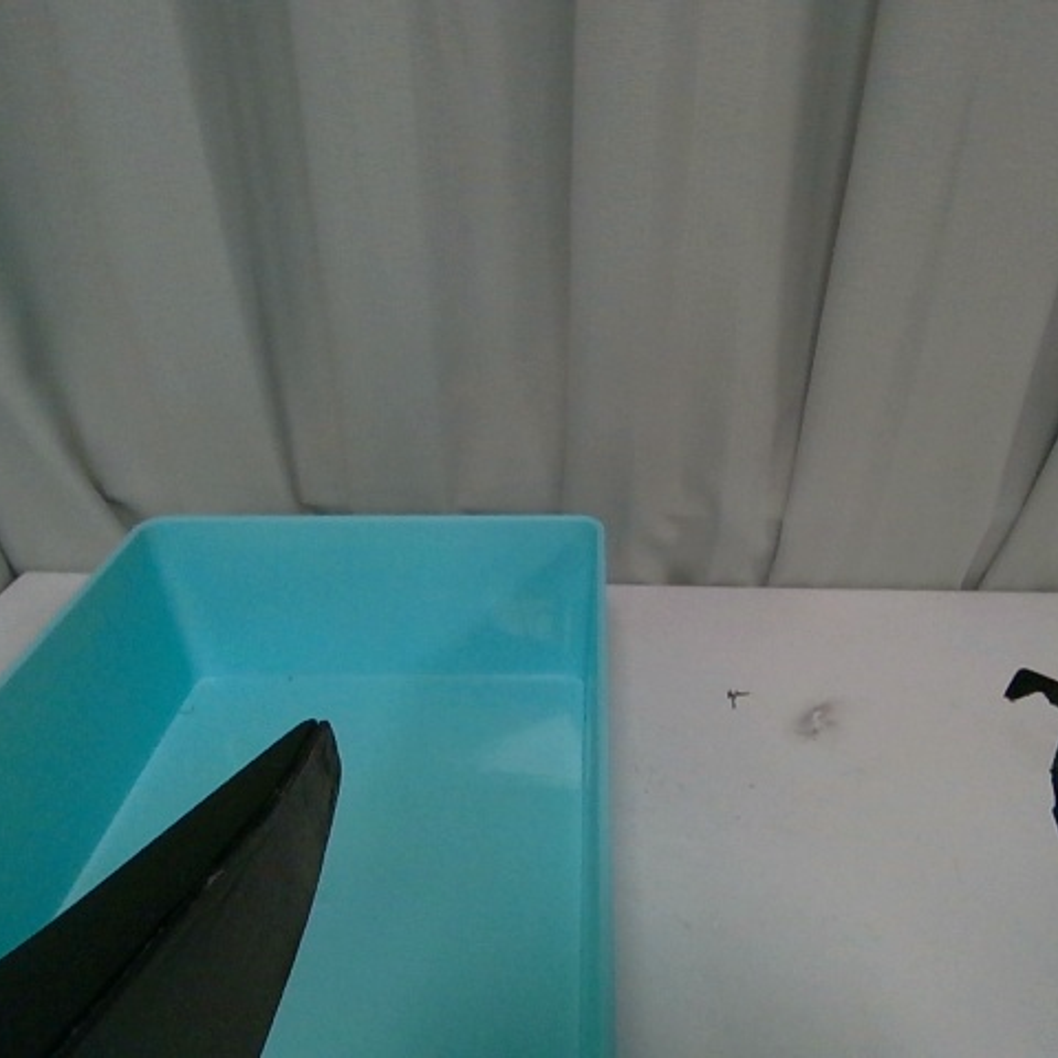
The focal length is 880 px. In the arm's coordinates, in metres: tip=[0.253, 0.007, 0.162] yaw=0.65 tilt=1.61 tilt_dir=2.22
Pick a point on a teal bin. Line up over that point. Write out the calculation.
Teal bin: at (598, 660)
Going straight down, the gripper lands: below the image
Error right in the image ≈ -0.005 m
Error up in the image ≈ 0.228 m
Image right, in the arm's axes = (cos(yaw), sin(yaw)) = (cos(0.65), sin(0.65)) = (0.796, 0.605)
Image up, in the arm's axes = (-sin(yaw), cos(yaw)) = (-0.605, 0.796)
Move = error right · image right + error up · image up = -0.005 · (0.796, 0.605) + 0.228 · (-0.605, 0.796) = (-0.142, 0.178) m
Target = tip + move = (0.253, 0.007) + (-0.142, 0.178) = (0.111, 0.185) m
Distance to move = √((-0.142)² + 0.178²) = 0.228 m
Lined up to begin with (within 0.02 m)? 0.228 ≥ 0.02, so no
